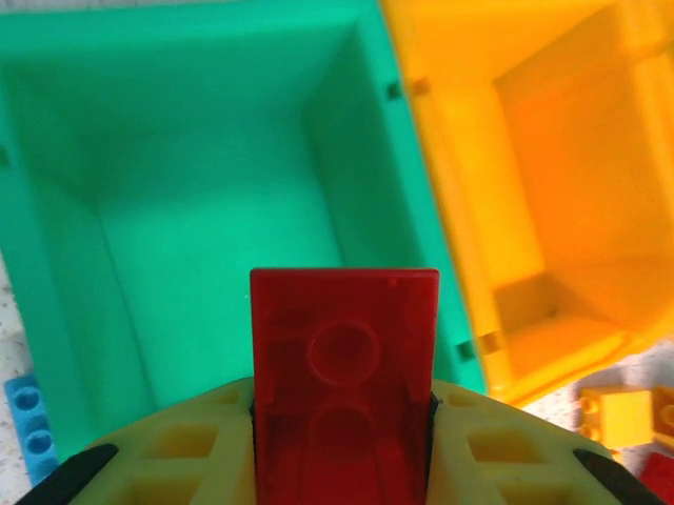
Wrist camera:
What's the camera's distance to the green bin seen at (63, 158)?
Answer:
13.3 centimetres
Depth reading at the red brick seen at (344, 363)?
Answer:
7.0 centimetres
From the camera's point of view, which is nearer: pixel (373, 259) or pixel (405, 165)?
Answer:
pixel (405, 165)
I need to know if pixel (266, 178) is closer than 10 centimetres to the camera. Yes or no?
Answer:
no
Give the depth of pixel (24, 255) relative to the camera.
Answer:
9.8 centimetres
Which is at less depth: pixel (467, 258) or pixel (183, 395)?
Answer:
pixel (467, 258)
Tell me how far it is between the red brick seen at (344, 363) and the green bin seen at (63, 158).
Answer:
12.2 centimetres
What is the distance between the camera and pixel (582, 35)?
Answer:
18.5 centimetres
